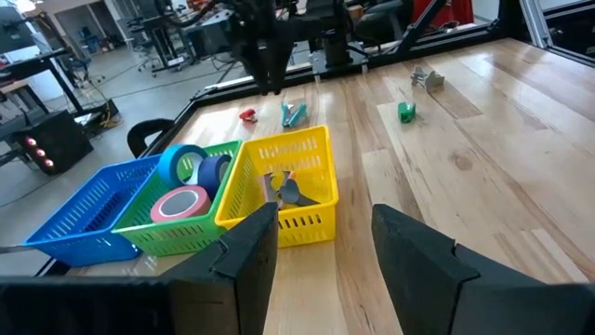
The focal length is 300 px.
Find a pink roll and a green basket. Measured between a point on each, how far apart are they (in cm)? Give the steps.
Pink roll: pixel (184, 204), depth ≈ 32.8 cm
Green basket: pixel (178, 236), depth ≈ 30.2 cm
Offset across the image ≈ 3.0 cm
Depth offset = 32.8 - 30.2 = 2.6 cm
Total distance = √(offset across the image² + depth offset²) = √(3.0² + 2.6²) = 4.0 cm
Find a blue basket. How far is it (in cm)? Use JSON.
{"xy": [75, 237], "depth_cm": 31.0}
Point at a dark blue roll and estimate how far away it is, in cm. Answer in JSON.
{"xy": [214, 167], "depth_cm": 35.6}
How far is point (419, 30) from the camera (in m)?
0.650
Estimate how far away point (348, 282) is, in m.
0.255
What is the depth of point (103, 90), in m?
4.382
